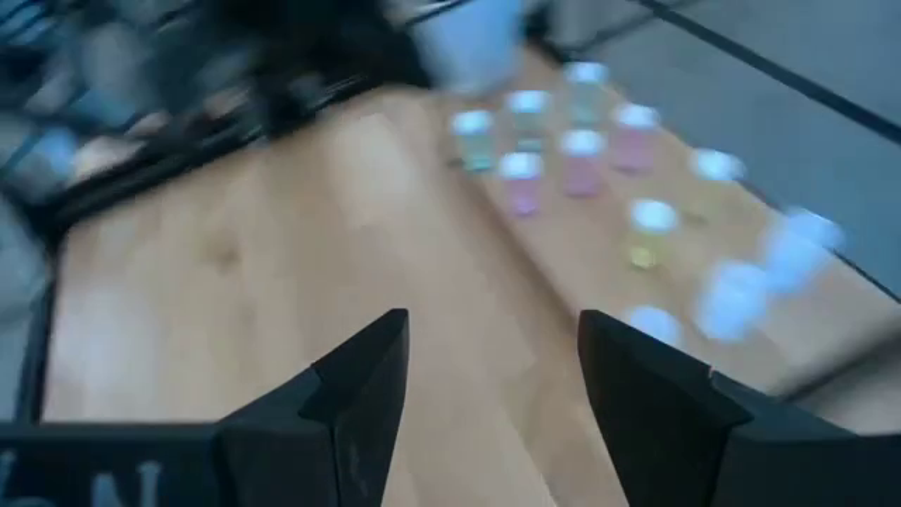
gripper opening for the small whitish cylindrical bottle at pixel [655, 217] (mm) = 31
